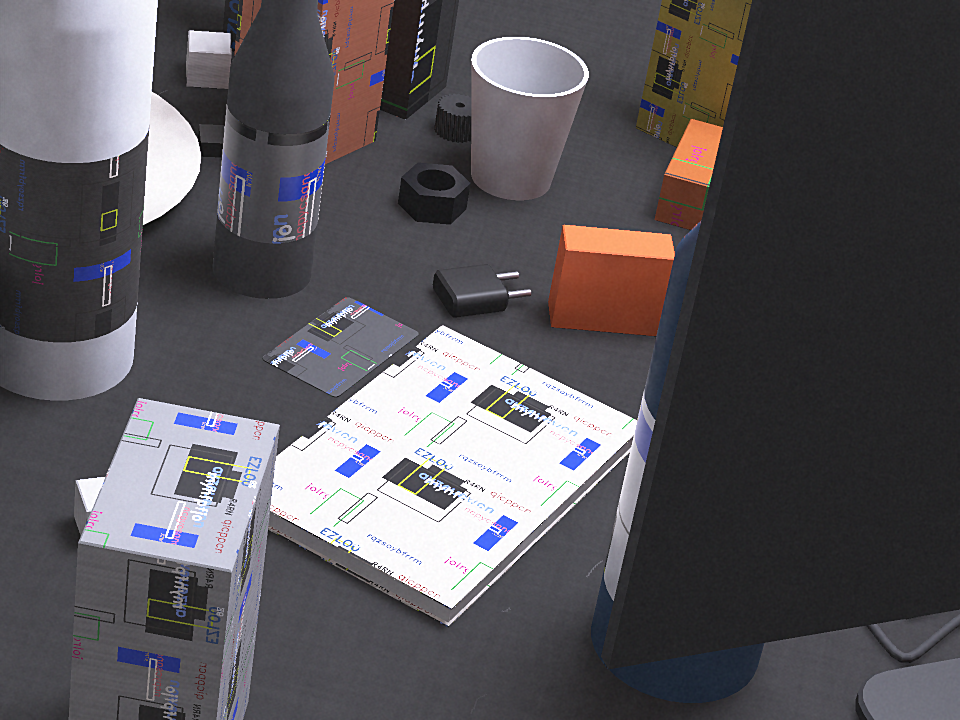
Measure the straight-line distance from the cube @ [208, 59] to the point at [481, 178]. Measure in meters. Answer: 0.2 m
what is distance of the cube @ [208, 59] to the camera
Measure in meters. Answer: 1.6 m
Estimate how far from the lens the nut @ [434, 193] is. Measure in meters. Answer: 1.5 m
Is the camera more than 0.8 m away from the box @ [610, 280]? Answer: yep
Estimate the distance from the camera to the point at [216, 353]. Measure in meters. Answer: 1.4 m
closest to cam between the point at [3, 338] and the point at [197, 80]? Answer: the point at [3, 338]
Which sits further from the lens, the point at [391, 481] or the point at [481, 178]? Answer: the point at [481, 178]
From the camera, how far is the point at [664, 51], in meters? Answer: 1.6 m
